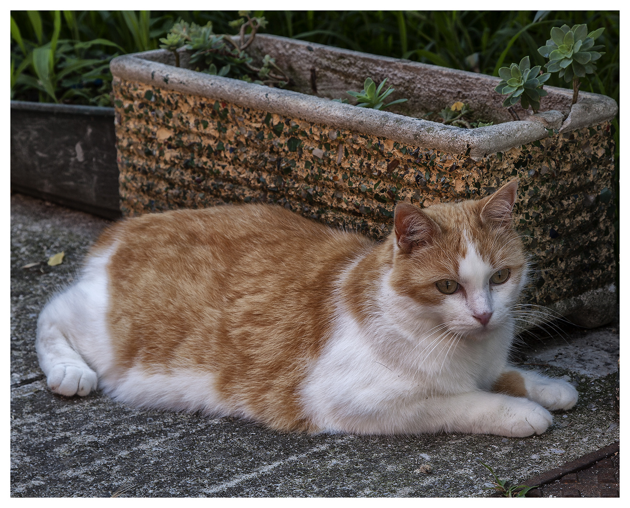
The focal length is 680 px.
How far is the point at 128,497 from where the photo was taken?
1950mm

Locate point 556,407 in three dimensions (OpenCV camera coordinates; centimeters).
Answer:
(79, 50, 220)

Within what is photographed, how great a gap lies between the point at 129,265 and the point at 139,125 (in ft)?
3.03

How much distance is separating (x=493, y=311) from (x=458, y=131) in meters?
0.62

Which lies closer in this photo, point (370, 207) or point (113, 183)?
point (370, 207)

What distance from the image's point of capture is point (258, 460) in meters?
2.08

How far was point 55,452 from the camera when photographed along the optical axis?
2189 mm

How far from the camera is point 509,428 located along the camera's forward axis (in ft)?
6.73

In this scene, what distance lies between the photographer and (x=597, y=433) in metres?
2.07

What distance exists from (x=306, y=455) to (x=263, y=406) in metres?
0.24

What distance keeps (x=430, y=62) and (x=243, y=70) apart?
1.18m

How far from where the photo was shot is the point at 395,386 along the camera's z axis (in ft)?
6.75

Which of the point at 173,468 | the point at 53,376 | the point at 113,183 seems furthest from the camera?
the point at 113,183

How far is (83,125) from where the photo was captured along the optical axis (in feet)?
12.5

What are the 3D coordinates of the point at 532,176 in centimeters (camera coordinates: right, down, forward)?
(74, -26, 229)

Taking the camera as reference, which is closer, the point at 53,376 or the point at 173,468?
the point at 173,468

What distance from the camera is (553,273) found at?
8.29 feet

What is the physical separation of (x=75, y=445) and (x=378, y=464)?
998mm

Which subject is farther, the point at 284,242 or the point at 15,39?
the point at 15,39

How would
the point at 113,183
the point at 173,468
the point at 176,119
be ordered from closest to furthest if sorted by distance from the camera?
the point at 173,468
the point at 176,119
the point at 113,183

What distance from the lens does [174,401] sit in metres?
2.40

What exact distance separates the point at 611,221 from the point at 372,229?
0.97 metres

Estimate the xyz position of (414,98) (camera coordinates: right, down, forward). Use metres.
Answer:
(0.46, -0.73, 3.14)
